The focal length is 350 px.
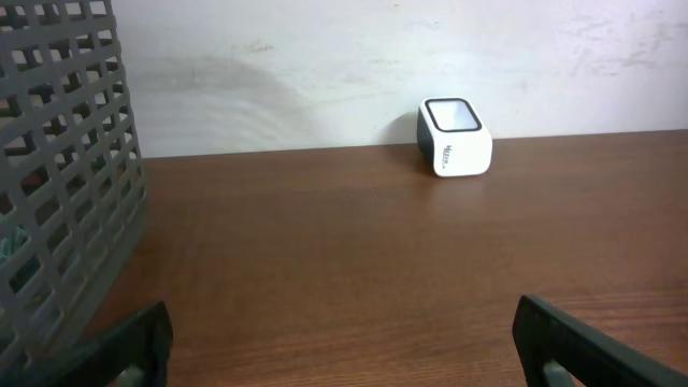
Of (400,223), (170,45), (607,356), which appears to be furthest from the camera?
(170,45)

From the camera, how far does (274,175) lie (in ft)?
1.785

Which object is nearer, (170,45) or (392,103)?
(170,45)

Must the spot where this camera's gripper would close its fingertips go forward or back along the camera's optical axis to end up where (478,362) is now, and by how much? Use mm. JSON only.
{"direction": "forward", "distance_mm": 175}

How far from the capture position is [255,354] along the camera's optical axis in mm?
278

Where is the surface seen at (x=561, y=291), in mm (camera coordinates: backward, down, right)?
(-332, 94, 208)

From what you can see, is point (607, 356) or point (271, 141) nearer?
point (607, 356)

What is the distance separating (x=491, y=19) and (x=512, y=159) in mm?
230

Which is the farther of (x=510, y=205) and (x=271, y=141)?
(x=271, y=141)

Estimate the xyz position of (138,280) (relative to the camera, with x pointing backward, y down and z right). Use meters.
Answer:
(-0.350, 0.087, -0.209)

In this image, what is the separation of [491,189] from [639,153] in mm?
335

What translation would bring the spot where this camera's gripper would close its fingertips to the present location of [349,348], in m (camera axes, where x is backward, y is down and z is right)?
(-0.187, 0.092, 0.005)

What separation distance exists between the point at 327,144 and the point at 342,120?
52mm

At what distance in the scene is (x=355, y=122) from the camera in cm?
62.4

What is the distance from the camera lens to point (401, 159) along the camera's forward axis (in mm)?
592

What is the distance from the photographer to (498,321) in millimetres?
303

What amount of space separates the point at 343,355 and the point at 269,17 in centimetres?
47.9

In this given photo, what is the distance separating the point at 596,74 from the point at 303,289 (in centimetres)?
65.2

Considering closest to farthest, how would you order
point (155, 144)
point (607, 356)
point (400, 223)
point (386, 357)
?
1. point (607, 356)
2. point (386, 357)
3. point (400, 223)
4. point (155, 144)

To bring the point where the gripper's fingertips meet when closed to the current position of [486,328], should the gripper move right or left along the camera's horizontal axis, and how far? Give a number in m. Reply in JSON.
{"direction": "right", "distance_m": 0.122}

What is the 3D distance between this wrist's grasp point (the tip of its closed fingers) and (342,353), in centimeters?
20.6

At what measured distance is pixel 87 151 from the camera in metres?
0.281

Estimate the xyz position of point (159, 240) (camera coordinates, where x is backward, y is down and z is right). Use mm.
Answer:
(-406, 54, -217)

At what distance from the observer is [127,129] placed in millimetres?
355

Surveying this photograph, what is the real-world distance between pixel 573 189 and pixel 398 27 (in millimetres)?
360

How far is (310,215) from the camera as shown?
45.1 centimetres

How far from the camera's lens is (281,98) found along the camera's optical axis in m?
0.588
